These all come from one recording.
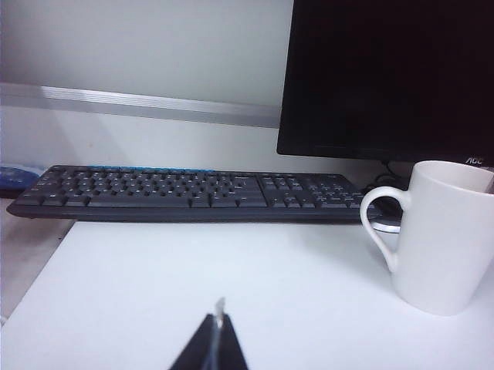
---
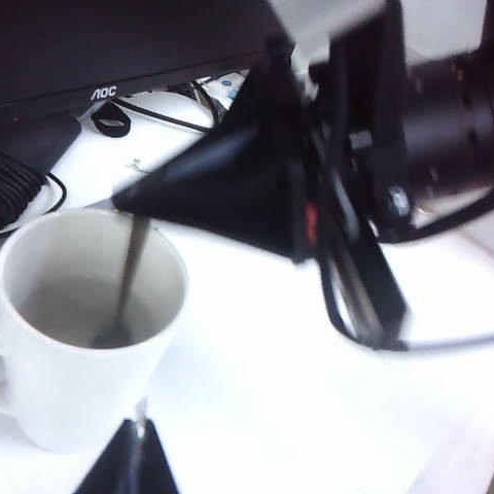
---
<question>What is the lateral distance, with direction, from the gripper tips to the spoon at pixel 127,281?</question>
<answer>2.2 cm left</answer>
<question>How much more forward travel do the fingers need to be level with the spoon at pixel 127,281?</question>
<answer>Approx. 13.8 cm</answer>
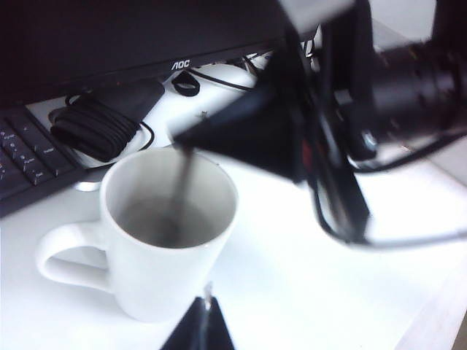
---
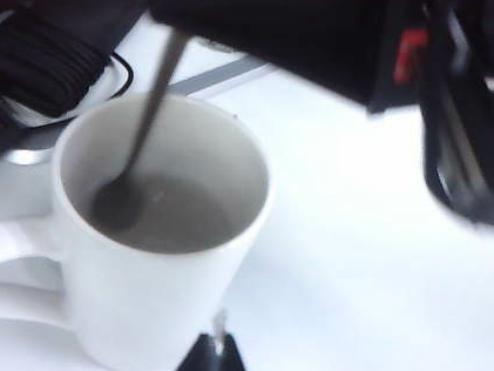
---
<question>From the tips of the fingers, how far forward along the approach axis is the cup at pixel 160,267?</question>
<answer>Approx. 6.8 cm</answer>
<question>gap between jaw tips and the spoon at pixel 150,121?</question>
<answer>Approx. 14.3 cm</answer>
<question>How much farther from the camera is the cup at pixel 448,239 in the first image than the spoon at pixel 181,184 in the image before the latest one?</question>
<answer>4.8 cm</answer>
